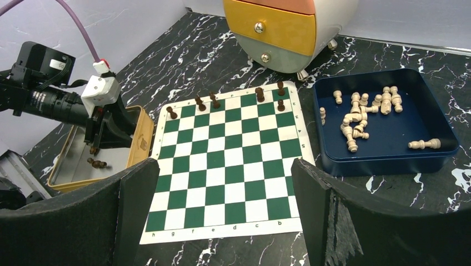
Which side would I find the blue tray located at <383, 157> on relative to my fingers, left or right? right
Which side would I find the dark brown pawn located at <280, 101> on relative to my fingers, left or right? right
how far r the fingers from the chessboard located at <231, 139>
Answer in centimetres. 35.3 centimetres
